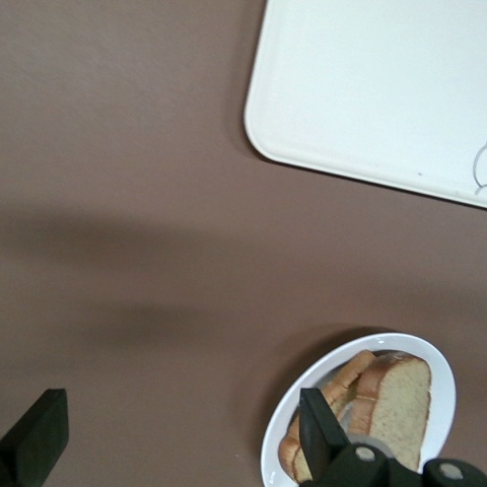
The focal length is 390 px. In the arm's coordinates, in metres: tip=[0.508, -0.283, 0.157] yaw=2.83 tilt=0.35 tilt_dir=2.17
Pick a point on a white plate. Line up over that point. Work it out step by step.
White plate: pixel (443, 388)
Going straight down, the gripper lands at: (140, 271)
Error right in the picture ≈ 0.290 m
Error up in the picture ≈ -0.149 m
Picture right, in the arm's axes = (cos(yaw), sin(yaw)) = (cos(2.83), sin(2.83)) = (-0.952, 0.307)
Picture up, in the arm's axes = (-sin(yaw), cos(yaw)) = (-0.307, -0.952)
Move = error right * picture right + error up * picture up = 0.290 * (-0.952, 0.307) + (-0.149) * (-0.307, -0.952) = (-0.230, 0.231) m
Goal = tip + move = (0.508, -0.283) + (-0.230, 0.231) = (0.278, -0.052) m
Length of the move = sqrt((-0.230)^2 + 0.231^2) = 0.326 m
Lined up before moving (within 0.02 m)? 0.326 >= 0.02, so no
